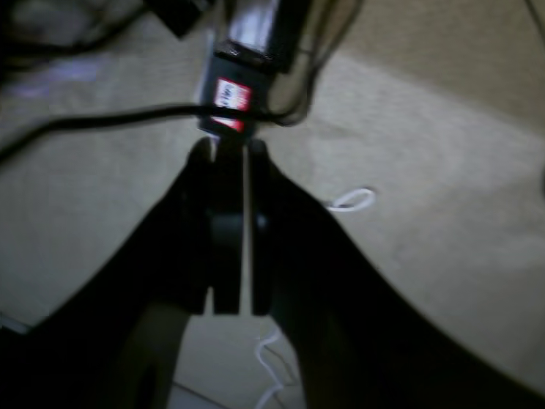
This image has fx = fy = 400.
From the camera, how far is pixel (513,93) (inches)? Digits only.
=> 11.3
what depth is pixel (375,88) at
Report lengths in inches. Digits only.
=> 12.0
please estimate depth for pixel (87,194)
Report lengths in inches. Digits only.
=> 17.0
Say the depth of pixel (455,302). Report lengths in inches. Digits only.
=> 15.8
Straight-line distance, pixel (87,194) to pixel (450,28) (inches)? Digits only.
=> 14.7
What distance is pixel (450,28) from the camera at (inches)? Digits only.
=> 10.7
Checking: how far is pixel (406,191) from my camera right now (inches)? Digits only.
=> 13.7
